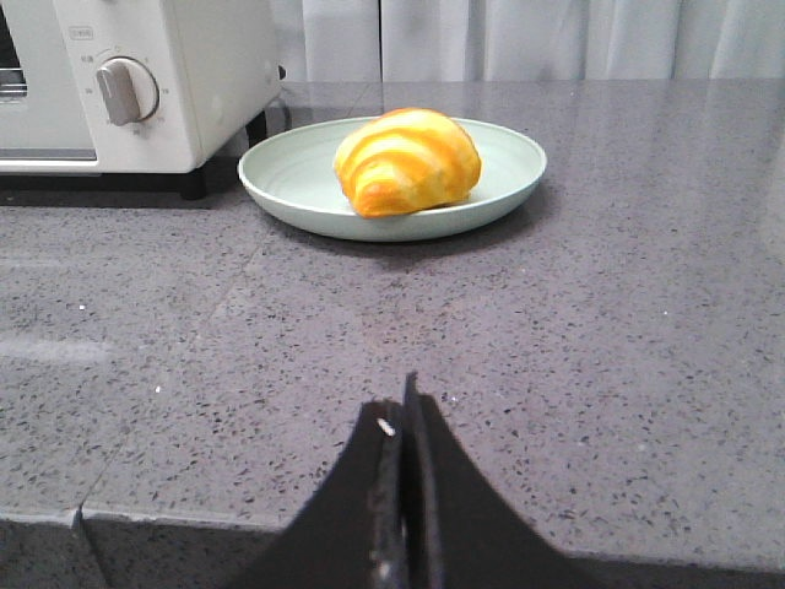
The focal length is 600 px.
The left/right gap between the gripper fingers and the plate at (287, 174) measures 0.076m left.
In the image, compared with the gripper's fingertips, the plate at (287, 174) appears higher.
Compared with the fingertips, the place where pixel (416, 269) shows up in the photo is higher.
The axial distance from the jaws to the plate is 0.323m.
